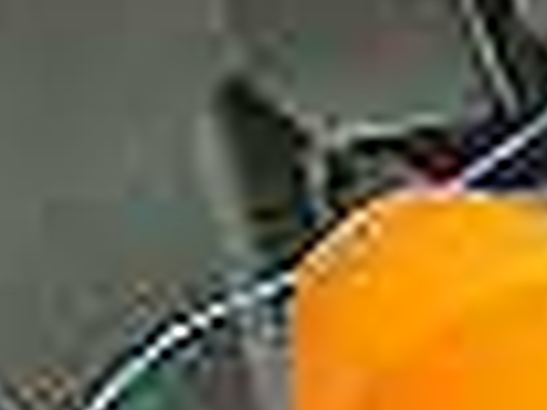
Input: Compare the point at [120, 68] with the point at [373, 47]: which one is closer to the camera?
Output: The point at [120, 68]
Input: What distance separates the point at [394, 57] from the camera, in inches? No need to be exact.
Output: 19 inches
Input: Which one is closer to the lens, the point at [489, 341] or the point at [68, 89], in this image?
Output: The point at [489, 341]
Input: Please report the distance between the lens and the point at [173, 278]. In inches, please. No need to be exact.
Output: 16 inches
